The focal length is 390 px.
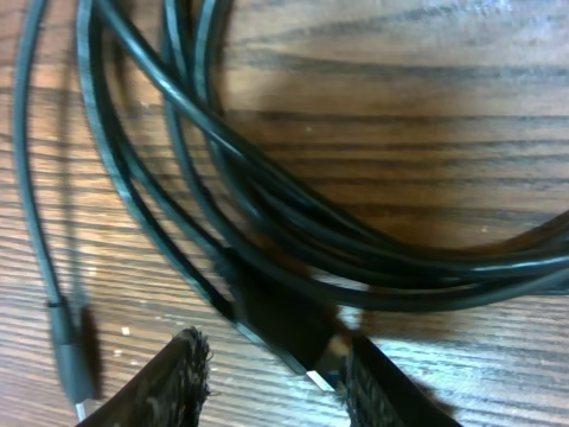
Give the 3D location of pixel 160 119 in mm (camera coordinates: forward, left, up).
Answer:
(103, 34, 26)

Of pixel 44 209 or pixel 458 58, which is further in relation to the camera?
pixel 44 209

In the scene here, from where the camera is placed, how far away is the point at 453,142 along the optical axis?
85 mm

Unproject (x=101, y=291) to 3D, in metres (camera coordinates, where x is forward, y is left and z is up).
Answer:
(0.127, 0.061, -0.026)

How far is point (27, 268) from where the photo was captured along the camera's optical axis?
0.133m

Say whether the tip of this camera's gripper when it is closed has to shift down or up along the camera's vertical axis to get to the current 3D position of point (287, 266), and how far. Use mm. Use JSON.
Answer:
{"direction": "up", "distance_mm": 20}

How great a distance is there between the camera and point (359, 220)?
96mm

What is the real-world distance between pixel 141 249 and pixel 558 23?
0.383 feet

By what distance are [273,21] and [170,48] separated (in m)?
0.026

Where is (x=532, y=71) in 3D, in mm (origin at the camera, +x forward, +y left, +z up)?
(78, -50, 29)

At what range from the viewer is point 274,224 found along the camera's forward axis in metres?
0.099

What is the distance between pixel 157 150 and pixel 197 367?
5.9 cm

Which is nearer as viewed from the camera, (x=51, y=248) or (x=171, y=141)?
(x=171, y=141)

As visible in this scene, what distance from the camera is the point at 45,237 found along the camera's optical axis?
12.7cm

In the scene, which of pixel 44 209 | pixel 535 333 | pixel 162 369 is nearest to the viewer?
pixel 162 369

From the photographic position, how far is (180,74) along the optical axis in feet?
0.309

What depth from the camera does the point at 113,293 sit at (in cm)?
12.6

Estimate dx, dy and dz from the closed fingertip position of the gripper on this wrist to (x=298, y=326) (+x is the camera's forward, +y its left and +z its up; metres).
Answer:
(0.008, -0.005, 0.004)

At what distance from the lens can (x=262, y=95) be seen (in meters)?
0.094

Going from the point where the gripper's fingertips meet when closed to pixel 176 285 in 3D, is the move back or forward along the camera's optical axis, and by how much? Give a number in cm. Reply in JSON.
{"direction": "forward", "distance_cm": 2.3}

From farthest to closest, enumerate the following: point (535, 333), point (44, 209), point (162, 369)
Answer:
point (44, 209), point (535, 333), point (162, 369)

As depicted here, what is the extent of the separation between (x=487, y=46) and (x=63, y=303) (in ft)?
0.462

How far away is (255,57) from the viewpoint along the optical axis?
9.2cm

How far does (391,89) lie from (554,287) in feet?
0.188

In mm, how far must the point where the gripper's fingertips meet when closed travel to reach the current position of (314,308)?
17

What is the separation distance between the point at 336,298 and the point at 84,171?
0.083 metres
